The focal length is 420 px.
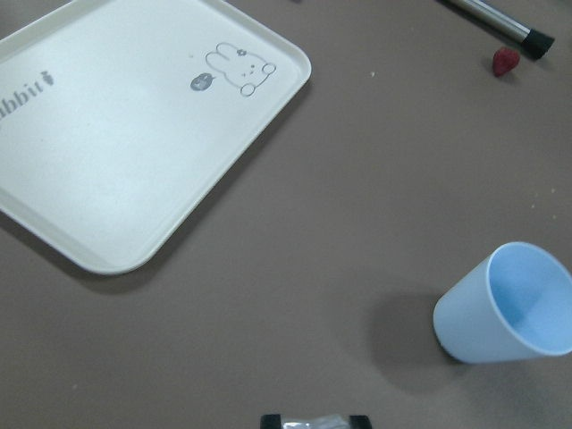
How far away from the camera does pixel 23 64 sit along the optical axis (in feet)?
1.168

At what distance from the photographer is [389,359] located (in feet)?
1.036

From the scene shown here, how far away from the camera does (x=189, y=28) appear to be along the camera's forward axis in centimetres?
43.3

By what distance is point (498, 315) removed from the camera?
263 millimetres

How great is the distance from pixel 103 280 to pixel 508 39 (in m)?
0.619

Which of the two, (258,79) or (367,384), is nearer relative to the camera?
(367,384)

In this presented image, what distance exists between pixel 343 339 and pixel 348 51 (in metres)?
0.336

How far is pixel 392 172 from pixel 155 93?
23.7cm

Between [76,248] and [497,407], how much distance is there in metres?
0.336

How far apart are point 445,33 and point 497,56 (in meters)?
0.075

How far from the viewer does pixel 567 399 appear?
34.0 cm

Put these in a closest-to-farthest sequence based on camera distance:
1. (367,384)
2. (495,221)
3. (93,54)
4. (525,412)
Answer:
(367,384) < (525,412) < (93,54) < (495,221)

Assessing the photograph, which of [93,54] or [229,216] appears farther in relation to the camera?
[93,54]

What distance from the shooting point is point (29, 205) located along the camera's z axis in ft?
0.981

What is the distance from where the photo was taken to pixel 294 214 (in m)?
0.357

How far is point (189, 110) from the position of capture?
38.0 centimetres

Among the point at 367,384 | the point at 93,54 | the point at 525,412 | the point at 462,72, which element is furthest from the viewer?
the point at 462,72

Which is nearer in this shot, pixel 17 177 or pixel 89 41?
pixel 17 177

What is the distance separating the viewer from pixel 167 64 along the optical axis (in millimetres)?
401

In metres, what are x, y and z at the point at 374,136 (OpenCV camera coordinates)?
(0.091, -0.083, 0.430)

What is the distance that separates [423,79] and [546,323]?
12.39 inches

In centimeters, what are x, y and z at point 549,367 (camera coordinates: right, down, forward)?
(22.2, 12.8, 35.0)

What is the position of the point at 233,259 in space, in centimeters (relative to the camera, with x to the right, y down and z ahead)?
(-4.1, 3.3, 32.2)
